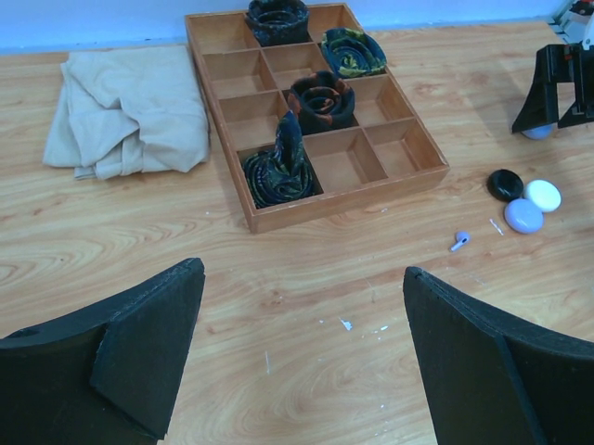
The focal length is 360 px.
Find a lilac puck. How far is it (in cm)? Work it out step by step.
Location: (524, 217)
Edge pixels: (505, 216), (543, 216)
Size in the image = 543 - 505 = 38 px
Actual size: about 5.0 cm
Distance = focal length * actual size / size in the image = 360 * 5.0 / 38 = 47.4 cm
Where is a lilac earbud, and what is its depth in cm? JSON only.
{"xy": [462, 236], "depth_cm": 45.7}
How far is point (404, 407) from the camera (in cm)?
36.4
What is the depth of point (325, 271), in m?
0.420
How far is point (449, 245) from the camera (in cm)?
46.0
